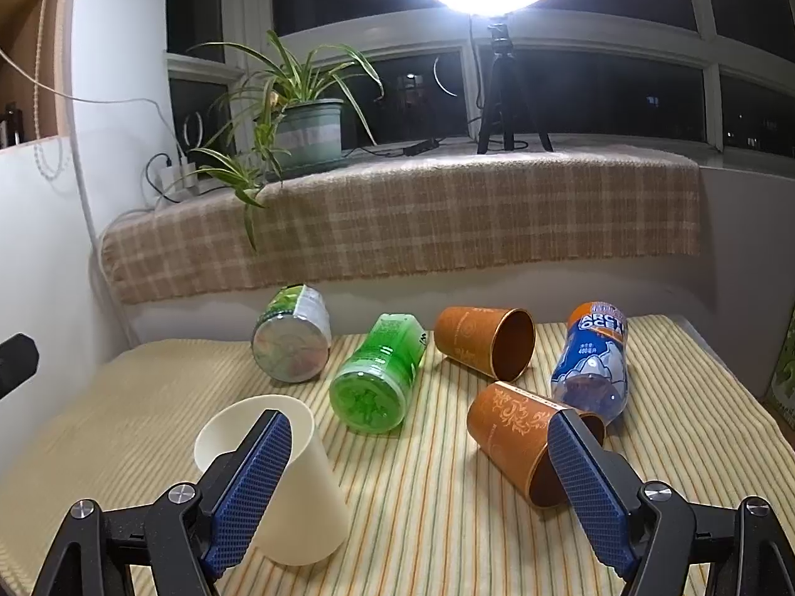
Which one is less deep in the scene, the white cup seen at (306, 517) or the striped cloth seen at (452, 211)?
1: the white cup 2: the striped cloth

1

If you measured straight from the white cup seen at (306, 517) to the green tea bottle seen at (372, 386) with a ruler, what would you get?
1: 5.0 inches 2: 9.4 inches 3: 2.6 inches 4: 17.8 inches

1

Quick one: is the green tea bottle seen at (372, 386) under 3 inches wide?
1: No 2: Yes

2

